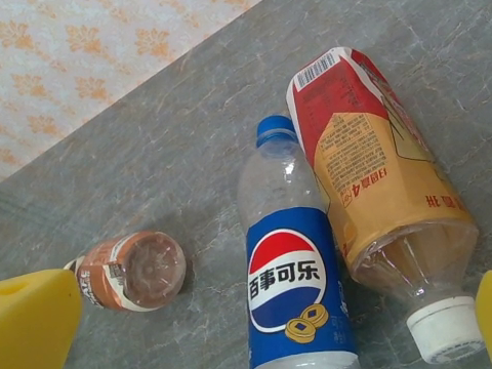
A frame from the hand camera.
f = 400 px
An arm moving in from the image's left side grabs the first object it reaches horizontally. Which is it, the brown bottle near (134, 272) or the blue Pepsi bottle near (300, 335)?
Answer: the brown bottle
Suppose the blue Pepsi bottle near (300, 335) was accidentally set down in the brown bottle near (134, 272)'s spot. To return it, should it go right or left in this view?
Answer: right
